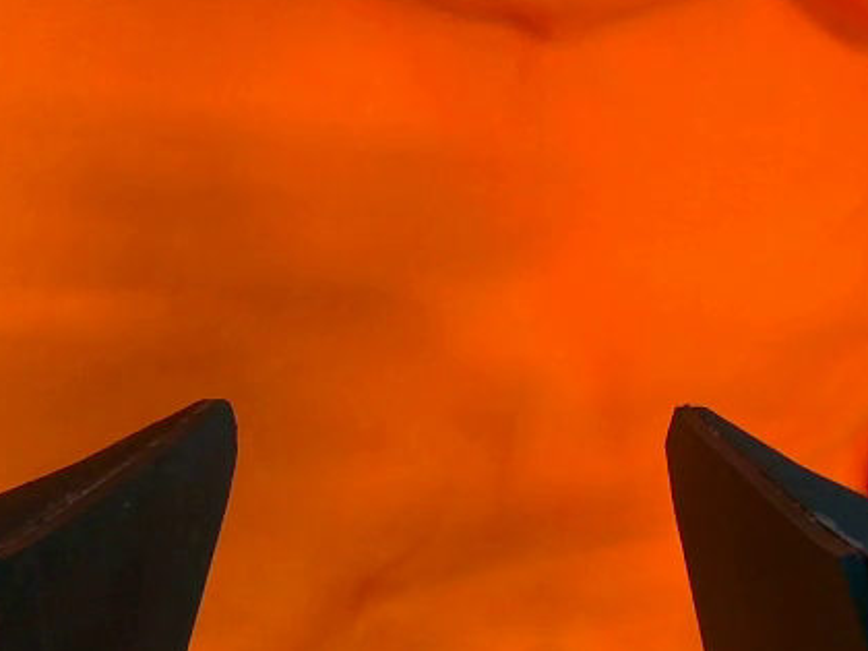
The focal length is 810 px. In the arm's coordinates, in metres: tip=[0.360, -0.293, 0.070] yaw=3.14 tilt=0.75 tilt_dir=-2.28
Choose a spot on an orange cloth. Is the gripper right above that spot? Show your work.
Orange cloth: at (455, 145)
Where the gripper would land: (356, 351)
Offset right in the image: about 0.025 m
Offset up in the image: about 0.044 m
Image right, in the arm's axes = (cos(yaw), sin(yaw)) = (cos(3.14), sin(3.14)) = (-1.000, 0.002)
Image up, in the arm's axes = (-sin(yaw), cos(yaw)) = (-0.002, -1.000)
Move = offset right * image right + offset up * image up = 0.025 * (-1.000, 0.002) + 0.044 * (-0.002, -1.000) = (-0.025, -0.044) m
New position = tip + move = (0.360, -0.293) + (-0.025, -0.044) = (0.335, -0.337) m
Distance to move = sqrt((-0.025)^2 + (-0.044)^2) = 0.051 m
Lined up (within 0.02 m)? 0.051 >= 0.02, so no
